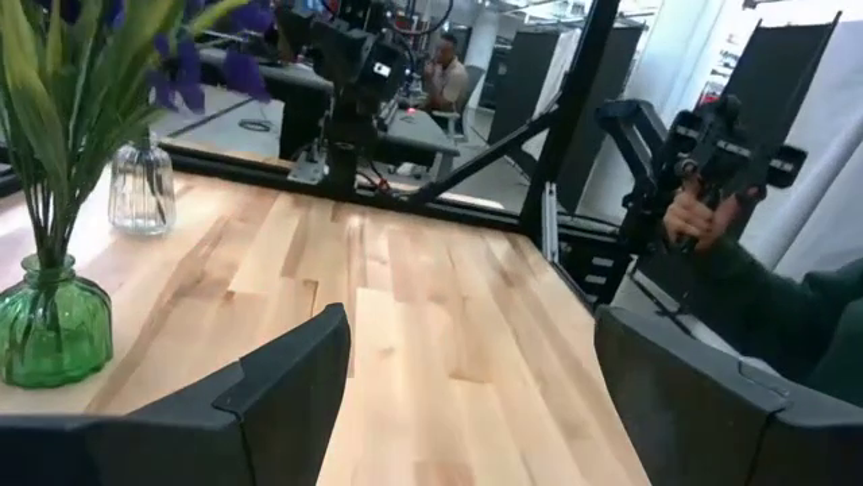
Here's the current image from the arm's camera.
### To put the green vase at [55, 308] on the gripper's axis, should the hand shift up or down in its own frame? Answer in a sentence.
Move the gripper down.

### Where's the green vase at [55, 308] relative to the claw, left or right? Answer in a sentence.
It's left for the green vase at [55, 308].

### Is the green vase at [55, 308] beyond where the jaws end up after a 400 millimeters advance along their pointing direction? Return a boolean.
false

